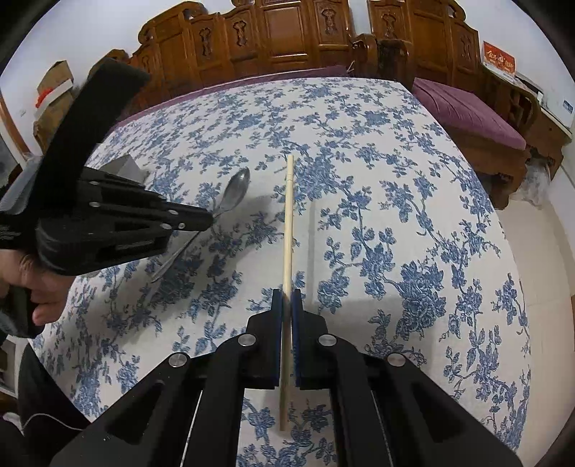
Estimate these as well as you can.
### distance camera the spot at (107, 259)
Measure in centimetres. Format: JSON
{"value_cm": 8.7}

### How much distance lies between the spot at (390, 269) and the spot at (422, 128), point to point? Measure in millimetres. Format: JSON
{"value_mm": 290}

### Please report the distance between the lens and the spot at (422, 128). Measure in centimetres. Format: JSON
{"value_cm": 29.4}

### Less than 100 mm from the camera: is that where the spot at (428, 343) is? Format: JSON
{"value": false}

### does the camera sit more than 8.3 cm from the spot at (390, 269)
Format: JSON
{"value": true}

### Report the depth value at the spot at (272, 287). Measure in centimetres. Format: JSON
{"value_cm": 18.5}

